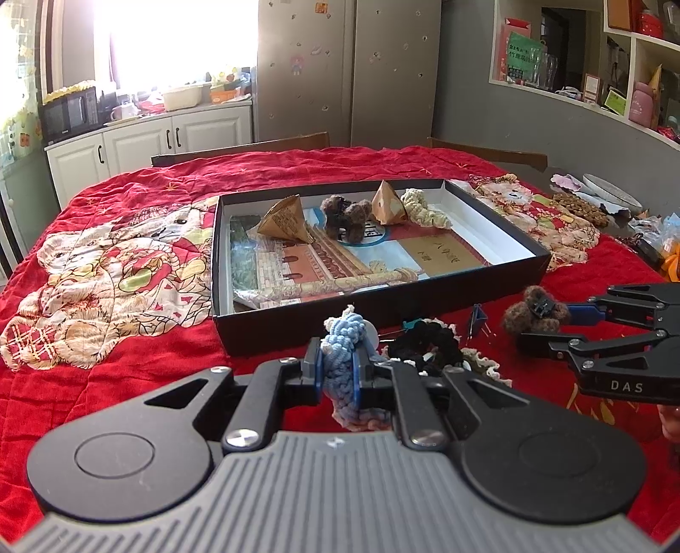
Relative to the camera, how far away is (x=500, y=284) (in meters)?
0.265

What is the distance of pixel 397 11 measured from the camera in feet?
3.678

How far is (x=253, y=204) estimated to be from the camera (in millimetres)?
375

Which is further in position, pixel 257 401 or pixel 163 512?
pixel 257 401

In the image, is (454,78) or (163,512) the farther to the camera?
(454,78)

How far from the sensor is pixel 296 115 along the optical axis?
4.355 ft

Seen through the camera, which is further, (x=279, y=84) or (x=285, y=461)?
(x=279, y=84)

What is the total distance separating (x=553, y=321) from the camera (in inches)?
7.35

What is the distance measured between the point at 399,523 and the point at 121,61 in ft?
8.209

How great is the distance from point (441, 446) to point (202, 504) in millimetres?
49

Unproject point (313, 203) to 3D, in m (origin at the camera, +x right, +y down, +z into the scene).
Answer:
(-0.029, -0.085, 0.399)

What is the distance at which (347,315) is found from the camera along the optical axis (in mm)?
158

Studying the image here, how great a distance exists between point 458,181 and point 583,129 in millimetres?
748

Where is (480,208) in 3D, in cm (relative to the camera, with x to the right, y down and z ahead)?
(18.7, -8.1, 37.8)

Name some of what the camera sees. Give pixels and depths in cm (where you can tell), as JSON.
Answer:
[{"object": "blue binder clip", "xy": [478, 317], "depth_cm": 23.6}, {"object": "black box", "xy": [374, 304], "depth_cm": 22.6}, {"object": "plate", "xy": [613, 191]}, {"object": "blue braided scrunchie", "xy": [342, 340], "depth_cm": 14.1}]

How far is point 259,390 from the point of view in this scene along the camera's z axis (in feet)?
0.265

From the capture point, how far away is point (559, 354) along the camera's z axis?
0.165 m

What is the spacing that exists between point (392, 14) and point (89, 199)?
58.13 inches
